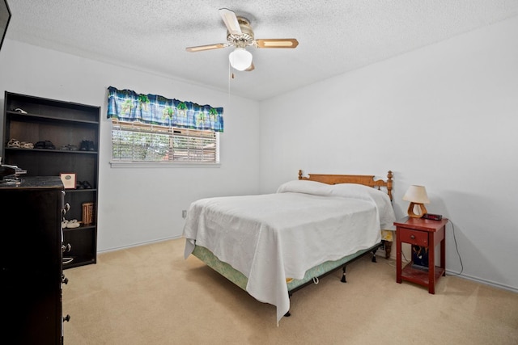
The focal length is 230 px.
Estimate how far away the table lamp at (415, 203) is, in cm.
245.5
